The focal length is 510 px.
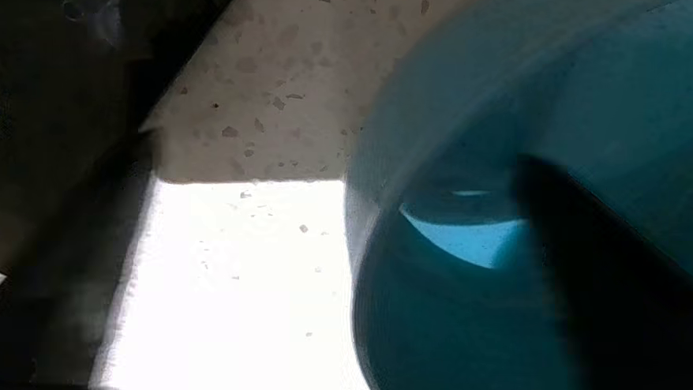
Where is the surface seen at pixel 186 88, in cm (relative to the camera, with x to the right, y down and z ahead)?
(-4.1, -2.7, 12.6)

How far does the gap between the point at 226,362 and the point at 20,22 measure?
0.124 m

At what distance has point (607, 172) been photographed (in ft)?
0.507

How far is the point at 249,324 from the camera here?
16.9 cm

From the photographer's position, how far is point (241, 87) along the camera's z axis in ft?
0.421

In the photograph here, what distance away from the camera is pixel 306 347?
0.583 ft

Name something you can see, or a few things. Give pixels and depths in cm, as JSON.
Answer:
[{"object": "blue bowl", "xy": [574, 125], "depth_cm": 14.6}]

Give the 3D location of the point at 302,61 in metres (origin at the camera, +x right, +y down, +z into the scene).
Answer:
(-0.011, -0.034, 0.127)

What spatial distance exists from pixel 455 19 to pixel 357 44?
0.078 ft

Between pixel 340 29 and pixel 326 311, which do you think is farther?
pixel 326 311

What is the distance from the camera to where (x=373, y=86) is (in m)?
0.134

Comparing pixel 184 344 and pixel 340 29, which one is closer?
pixel 340 29

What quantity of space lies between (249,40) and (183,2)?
0.73 inches

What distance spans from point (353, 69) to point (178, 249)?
0.240 feet

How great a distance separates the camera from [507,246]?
16.2 centimetres

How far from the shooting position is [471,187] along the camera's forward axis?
5.99 inches

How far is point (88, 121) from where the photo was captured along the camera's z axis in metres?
0.120
